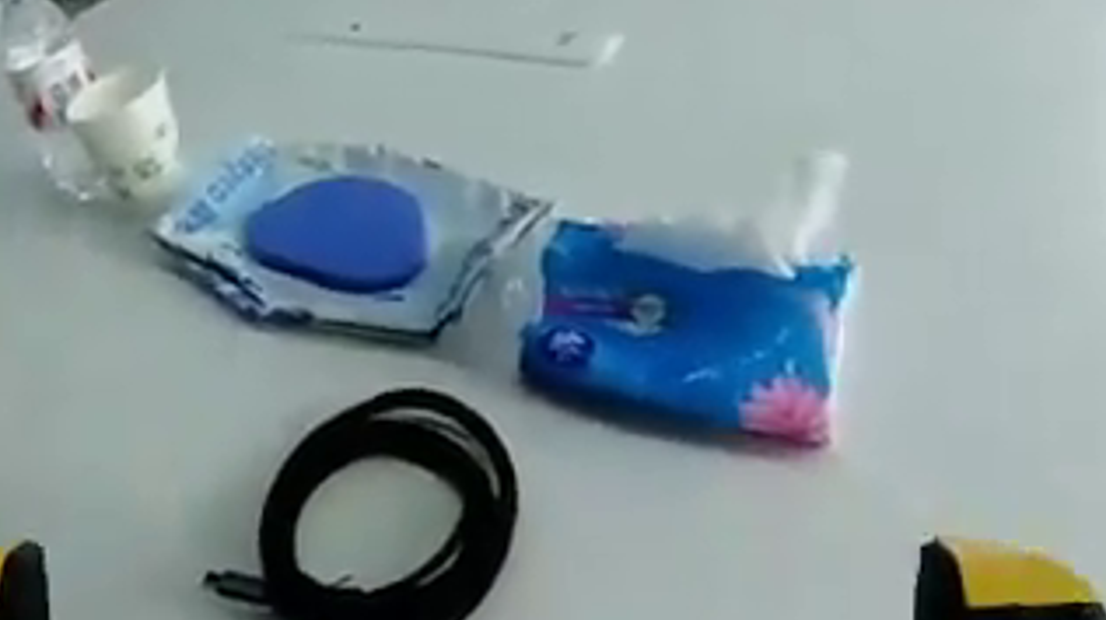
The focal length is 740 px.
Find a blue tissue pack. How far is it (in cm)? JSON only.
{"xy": [708, 348], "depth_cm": 28.5}
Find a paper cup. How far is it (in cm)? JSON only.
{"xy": [127, 124], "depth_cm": 43.3}
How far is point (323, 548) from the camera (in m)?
0.27
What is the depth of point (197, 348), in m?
0.37
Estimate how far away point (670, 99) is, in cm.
49.5
